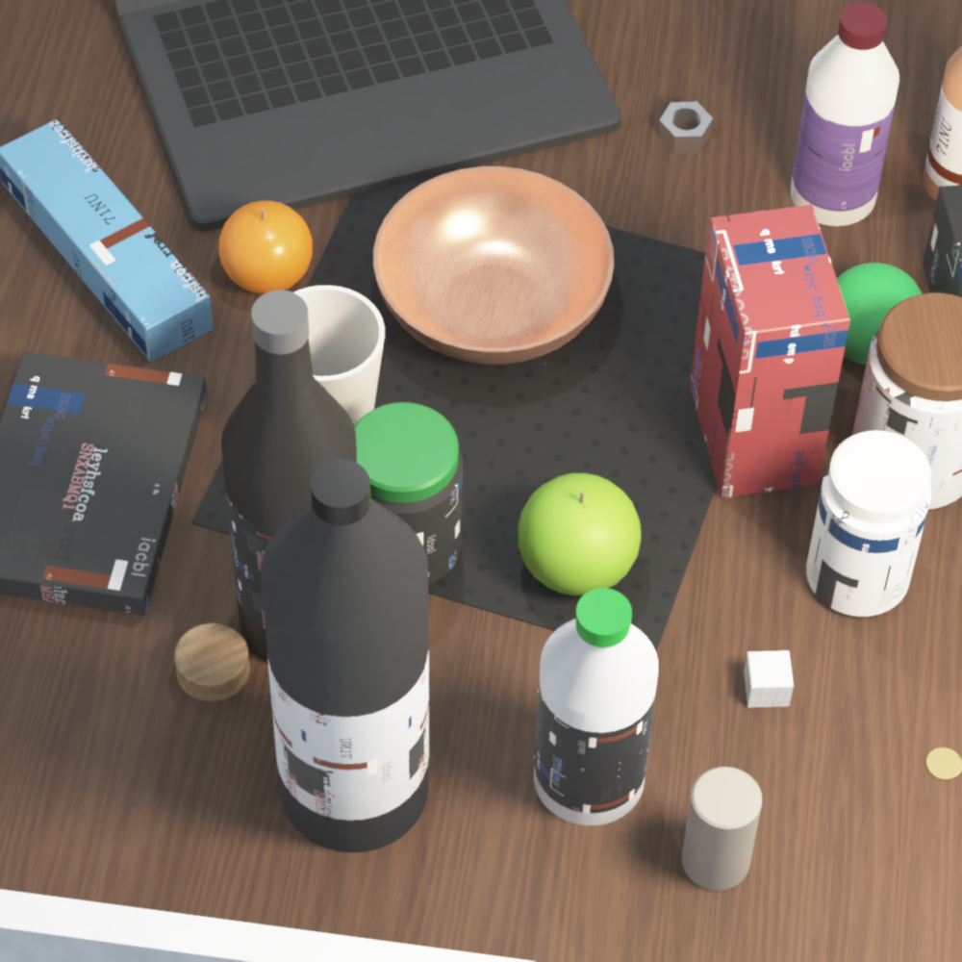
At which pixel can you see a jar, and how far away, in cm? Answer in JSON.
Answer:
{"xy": [416, 475], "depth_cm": 167.7}

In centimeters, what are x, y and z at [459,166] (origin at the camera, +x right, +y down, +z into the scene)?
(-1.5, -21.6, 195.8)

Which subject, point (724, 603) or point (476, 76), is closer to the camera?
point (724, 603)

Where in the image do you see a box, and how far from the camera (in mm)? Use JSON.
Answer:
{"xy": [105, 240], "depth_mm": 1874}

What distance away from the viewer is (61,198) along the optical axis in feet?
6.216

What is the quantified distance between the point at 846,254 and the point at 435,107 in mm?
304

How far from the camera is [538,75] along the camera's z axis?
1.998 meters

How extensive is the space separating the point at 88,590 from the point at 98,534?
0.041 meters

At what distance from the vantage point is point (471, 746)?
1.698 metres

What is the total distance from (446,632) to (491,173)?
1.104 feet

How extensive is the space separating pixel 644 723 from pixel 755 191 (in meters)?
0.499

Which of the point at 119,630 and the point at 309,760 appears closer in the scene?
the point at 309,760

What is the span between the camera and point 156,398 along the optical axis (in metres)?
1.819

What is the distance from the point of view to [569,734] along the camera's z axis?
159.0 centimetres

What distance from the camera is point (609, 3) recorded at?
205.7cm

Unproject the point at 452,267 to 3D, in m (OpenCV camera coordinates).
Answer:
(-0.019, -0.143, 1.903)

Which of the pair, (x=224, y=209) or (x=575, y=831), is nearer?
(x=575, y=831)

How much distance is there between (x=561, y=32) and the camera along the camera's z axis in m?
2.023

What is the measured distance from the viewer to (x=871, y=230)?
1.936 metres
